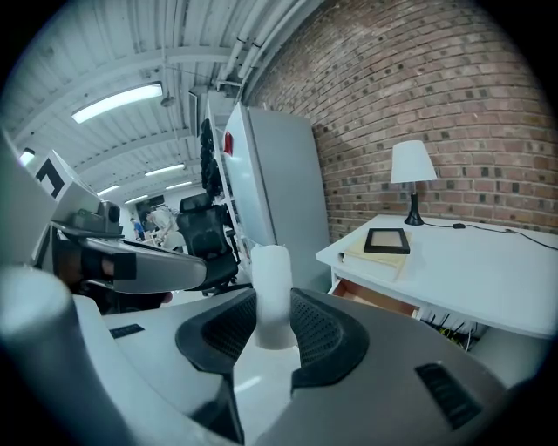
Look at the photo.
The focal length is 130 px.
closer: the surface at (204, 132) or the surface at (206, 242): the surface at (204, 132)
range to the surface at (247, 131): 62 cm
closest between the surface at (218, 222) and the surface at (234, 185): the surface at (234, 185)
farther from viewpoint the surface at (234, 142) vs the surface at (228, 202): the surface at (228, 202)
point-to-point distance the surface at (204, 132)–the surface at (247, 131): 71 cm
